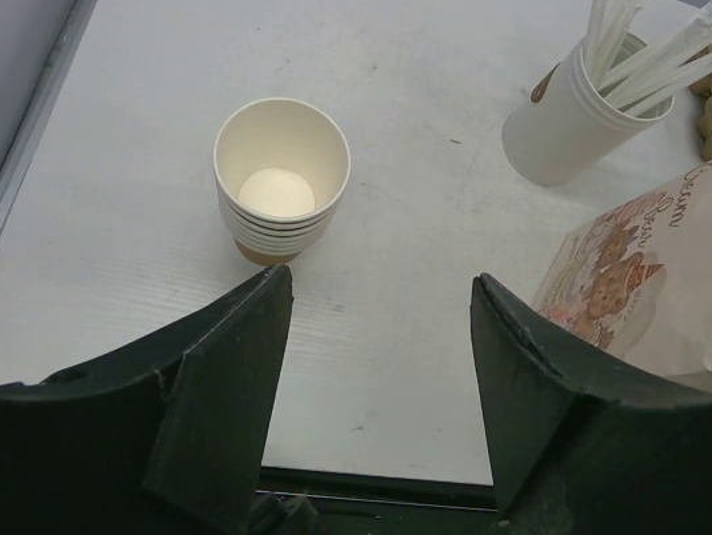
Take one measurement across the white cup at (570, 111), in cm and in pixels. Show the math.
True size ~ 9.1 cm
Edges: (546, 88), (611, 150)
Size in the image = sqrt((611 - 546)**2 + (150 - 88)**2) = 90 px
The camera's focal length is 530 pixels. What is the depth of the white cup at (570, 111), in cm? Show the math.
Distance = focal length * true size / size in the image = 530 * 9.1 / 90 = 53.6 cm
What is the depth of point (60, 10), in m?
0.505
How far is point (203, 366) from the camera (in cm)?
8.5
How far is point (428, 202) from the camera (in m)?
0.554
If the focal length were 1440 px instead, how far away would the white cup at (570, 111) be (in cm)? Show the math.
Distance = focal length * true size / size in the image = 1440 * 9.1 / 90 = 145.6 cm
